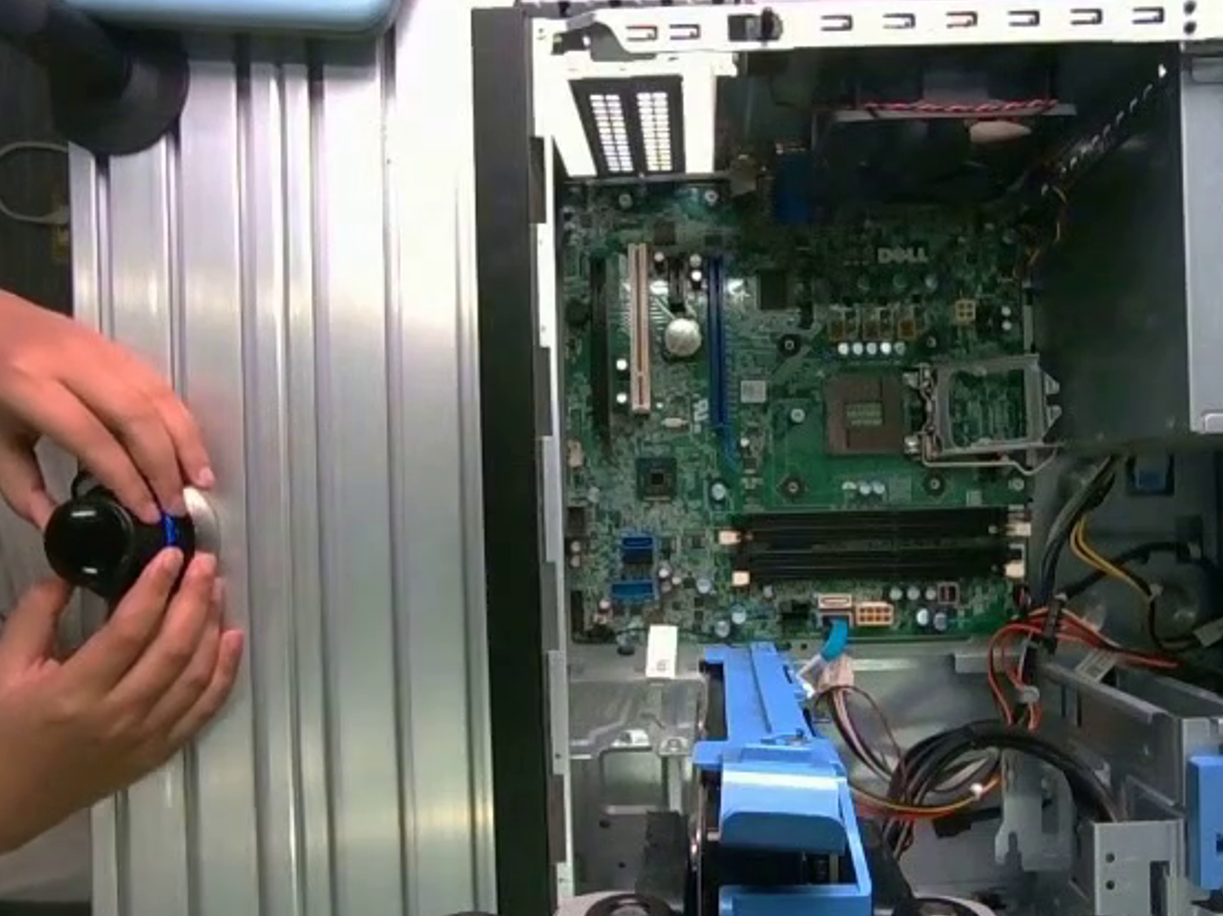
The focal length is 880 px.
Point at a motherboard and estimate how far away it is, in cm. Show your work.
Pixel: (806, 423)
Edges: (802, 227), (808, 638)
Span in the image = √((808 - 802)² + (638 - 227)²) = 411 px
Real span ≈ 21.7 cm
Depth = focal length × real span / span in the image = 880 × 21.7 / 411 = 46.5 cm
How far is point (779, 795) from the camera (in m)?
0.126
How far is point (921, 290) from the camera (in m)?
0.459
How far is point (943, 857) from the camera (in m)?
0.478
